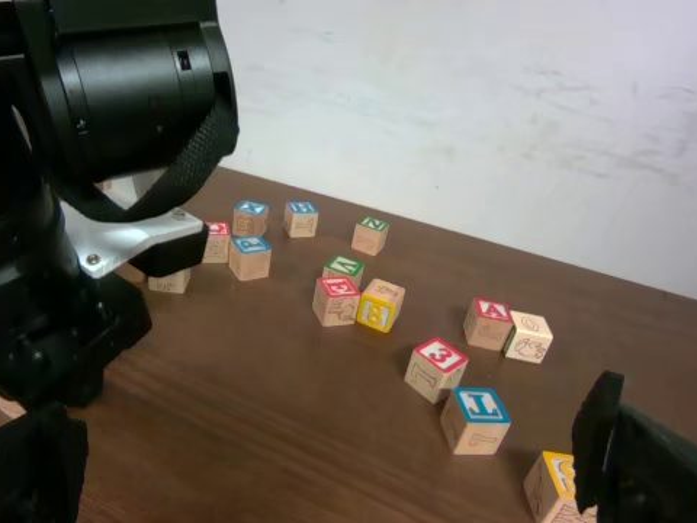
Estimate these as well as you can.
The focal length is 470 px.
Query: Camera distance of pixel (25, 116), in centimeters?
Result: Approx. 12.4cm.
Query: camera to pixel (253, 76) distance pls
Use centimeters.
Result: Approx. 61.3cm.
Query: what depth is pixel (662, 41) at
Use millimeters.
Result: Approx. 494mm.
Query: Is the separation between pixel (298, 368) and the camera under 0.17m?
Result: No.
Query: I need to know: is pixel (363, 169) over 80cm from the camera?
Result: No.
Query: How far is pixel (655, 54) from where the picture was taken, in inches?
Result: Approx. 19.7in.
